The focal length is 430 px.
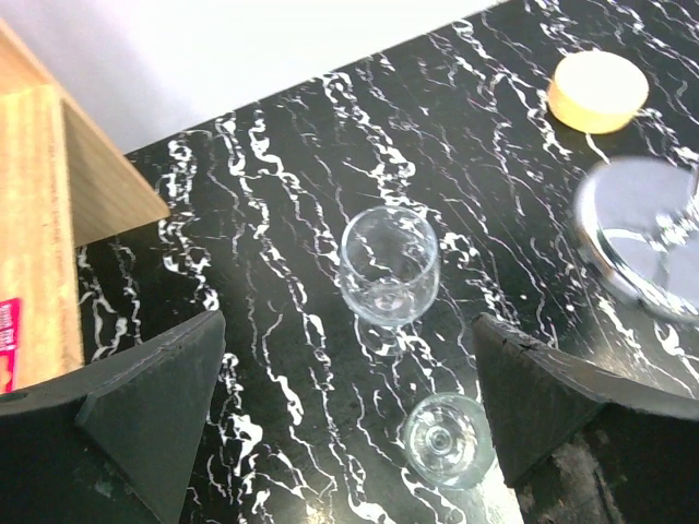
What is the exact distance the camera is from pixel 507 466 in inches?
4.50

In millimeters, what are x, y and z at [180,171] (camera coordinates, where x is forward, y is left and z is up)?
(567, 228, 126)

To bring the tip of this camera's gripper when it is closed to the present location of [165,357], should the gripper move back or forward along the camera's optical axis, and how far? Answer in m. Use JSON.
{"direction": "back", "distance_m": 0.048}

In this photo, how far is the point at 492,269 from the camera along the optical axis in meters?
0.479

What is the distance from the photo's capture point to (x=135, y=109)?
0.537 m

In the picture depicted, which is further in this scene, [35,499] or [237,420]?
[237,420]

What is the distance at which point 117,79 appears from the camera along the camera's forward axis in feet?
1.616

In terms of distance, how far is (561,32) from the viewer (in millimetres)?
615

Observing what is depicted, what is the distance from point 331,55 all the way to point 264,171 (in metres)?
0.200

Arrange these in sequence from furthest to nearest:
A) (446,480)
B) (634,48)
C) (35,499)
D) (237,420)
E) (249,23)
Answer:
(634,48) → (249,23) → (237,420) → (446,480) → (35,499)

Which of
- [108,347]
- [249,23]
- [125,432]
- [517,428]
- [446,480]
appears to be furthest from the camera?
[249,23]

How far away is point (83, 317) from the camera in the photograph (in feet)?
1.622

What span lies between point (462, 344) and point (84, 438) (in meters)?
0.414

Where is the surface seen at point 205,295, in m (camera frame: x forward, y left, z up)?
(0.493, 0.168, -0.034)

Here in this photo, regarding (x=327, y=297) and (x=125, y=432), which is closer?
(x=125, y=432)

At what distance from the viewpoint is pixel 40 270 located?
0.900 ft

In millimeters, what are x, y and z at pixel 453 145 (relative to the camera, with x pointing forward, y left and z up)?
(550, -133, 156)

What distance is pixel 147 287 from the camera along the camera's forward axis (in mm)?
503

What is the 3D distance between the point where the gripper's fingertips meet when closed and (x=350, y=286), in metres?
0.147

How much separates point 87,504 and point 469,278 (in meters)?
0.441

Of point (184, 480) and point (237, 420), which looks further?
point (237, 420)

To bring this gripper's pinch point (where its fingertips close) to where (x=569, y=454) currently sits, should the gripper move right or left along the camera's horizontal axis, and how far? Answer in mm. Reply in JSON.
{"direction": "right", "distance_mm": 45}

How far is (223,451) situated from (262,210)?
0.279 metres

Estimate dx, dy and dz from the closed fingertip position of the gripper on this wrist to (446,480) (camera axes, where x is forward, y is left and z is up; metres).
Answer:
(0.166, -0.073, -0.141)

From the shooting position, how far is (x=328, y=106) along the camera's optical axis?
0.593 metres

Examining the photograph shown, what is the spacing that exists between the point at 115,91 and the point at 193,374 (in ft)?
1.677

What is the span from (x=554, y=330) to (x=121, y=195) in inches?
19.66
